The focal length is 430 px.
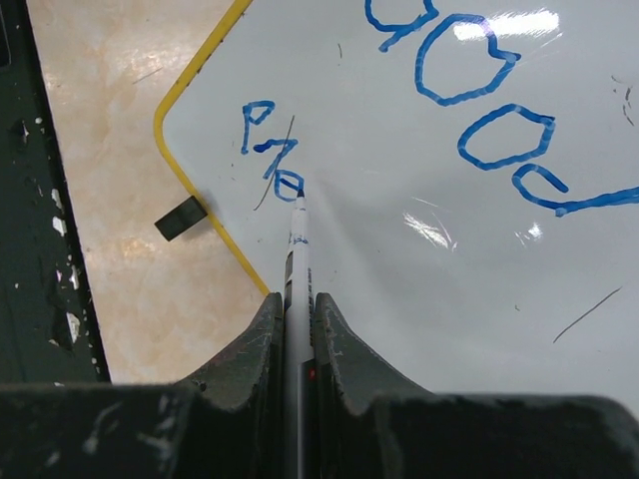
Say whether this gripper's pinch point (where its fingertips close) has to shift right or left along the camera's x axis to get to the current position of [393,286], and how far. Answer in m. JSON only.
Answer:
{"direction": "right", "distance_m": 0.040}

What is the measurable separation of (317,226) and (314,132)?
0.04 meters

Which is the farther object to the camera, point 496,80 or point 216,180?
point 216,180

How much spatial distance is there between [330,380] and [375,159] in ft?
0.39

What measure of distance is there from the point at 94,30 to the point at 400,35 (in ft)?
0.67

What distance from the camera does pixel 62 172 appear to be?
0.26 meters

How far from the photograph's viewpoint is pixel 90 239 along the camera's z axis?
0.26 m

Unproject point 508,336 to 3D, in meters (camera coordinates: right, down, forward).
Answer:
(0.079, 0.041, 0.181)

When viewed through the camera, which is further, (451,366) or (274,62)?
(451,366)

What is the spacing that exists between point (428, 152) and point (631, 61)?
0.214ft

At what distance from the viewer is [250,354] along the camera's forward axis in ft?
0.28

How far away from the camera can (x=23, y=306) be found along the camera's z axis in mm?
250

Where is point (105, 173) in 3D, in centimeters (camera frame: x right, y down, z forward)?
(-13.0, -4.0, 25.9)

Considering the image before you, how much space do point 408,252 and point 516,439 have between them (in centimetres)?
15.8

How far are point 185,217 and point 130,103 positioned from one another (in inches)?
3.58

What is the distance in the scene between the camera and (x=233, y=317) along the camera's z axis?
0.27 m

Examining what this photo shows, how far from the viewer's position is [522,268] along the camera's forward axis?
0.543 ft

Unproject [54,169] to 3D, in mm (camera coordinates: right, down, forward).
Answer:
(-158, -42, 254)

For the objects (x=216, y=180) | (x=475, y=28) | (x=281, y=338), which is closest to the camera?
(x=281, y=338)

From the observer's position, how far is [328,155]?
18.5 cm

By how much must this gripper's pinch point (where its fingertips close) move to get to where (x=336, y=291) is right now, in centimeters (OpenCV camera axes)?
(1.4, 0.5, 6.9)

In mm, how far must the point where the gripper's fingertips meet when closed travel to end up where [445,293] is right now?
71

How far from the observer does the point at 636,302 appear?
0.15 metres

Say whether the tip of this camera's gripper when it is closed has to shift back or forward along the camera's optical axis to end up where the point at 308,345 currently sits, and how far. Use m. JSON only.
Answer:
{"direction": "back", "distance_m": 0.053}

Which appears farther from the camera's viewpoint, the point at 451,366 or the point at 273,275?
the point at 273,275

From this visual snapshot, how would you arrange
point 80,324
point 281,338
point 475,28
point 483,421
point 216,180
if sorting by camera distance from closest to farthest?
1. point 483,421
2. point 281,338
3. point 475,28
4. point 216,180
5. point 80,324

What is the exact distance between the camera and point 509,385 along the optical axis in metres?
0.19
